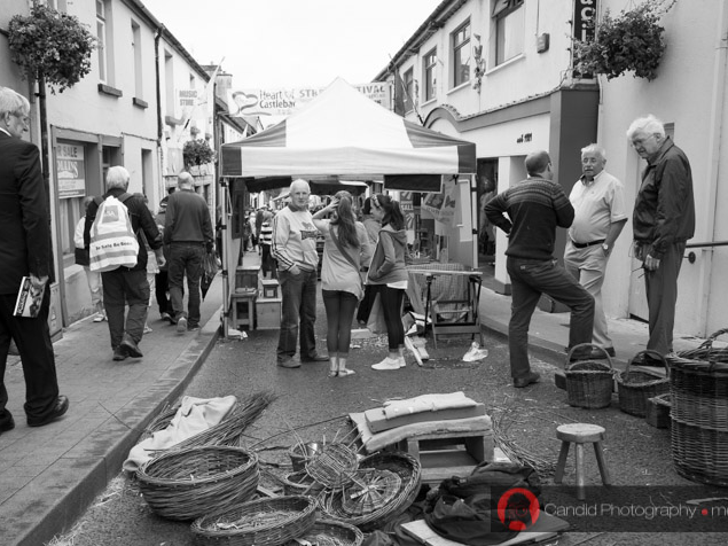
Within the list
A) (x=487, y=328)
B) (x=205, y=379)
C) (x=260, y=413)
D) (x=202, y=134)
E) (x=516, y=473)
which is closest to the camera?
(x=516, y=473)

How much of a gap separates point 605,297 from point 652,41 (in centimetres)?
330

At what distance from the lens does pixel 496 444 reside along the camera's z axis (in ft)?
15.6

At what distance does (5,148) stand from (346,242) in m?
3.42

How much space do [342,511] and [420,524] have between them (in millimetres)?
456

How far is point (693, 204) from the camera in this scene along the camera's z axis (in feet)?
20.3

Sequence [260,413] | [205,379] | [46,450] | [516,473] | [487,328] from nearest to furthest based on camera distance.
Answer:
[516,473], [46,450], [260,413], [205,379], [487,328]

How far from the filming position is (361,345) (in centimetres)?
882

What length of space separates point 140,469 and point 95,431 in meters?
0.94

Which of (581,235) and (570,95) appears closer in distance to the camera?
(581,235)

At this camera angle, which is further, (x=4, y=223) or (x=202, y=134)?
(x=202, y=134)

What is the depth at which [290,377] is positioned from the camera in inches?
283

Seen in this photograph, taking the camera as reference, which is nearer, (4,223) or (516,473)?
(516,473)

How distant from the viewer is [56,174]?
9.51 meters

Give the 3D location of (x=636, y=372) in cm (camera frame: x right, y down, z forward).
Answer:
(213, 78, 578)

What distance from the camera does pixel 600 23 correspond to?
8.64 metres

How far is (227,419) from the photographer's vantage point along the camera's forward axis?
16.9 feet

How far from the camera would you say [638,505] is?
3960mm

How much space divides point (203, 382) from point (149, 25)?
11275 millimetres

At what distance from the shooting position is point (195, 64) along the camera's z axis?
866 inches

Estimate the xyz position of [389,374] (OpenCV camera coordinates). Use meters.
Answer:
(0.25, 1.01, 7.29)

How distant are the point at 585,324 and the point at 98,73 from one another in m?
9.01

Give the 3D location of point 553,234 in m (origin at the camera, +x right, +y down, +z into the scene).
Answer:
(1.64, -0.33, 6.41)
